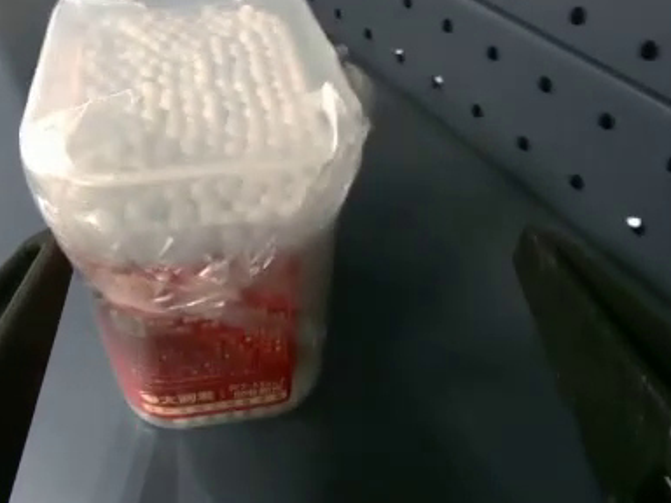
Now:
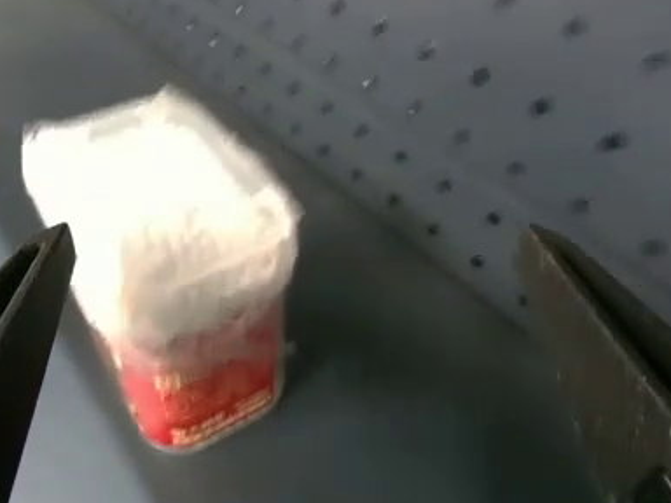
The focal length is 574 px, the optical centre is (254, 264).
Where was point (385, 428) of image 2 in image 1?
[502, 427]
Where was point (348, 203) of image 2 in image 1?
[460, 147]
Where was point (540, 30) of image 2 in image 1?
out of view
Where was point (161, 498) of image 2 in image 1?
[204, 480]
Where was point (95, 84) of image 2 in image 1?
hidden
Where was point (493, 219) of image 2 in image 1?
out of view
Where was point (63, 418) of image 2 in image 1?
[94, 366]
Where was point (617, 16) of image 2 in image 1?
out of view
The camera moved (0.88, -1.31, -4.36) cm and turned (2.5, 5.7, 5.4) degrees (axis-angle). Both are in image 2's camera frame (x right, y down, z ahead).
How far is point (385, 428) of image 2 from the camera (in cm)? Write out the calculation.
Same point in image 1: (502, 427)
Lens distortion: small
Without the rotation = (502, 427) rotated by (-2.5, -5.7, -5.4) degrees = (454, 427)
Parallax in x = 454 − 385 = 69 px
Pixels from centre = 454 − 254 = 200 px
Depth = (focal length × move right − pixels from centre × move ahead) / parallax = (574 × 0.88 − 200 × (-4.36)) / 69 = (505.12 − (-872)) / 69 = 1377.12 / 69 = 20.0 cm
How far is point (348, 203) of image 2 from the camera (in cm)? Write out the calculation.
Same point in image 1: (460, 147)
Lens distortion: small
Without the rotation = (460, 147) rotated by (-2.5, -5.7, -5.4) degrees = (386, 160)
Parallax in y = 160 − 203 = -43 px
Pixels from centre = 160 − 264 = -104 px
Depth = (focal length × move down − pixels from centre × move ahead) / parallax = (574 × (-1.31) − (-104) × (-4.36)) / (-43) = (-751.94 − 453.44) / (-43) = -1205.38 / (-43) = 28.0 cm
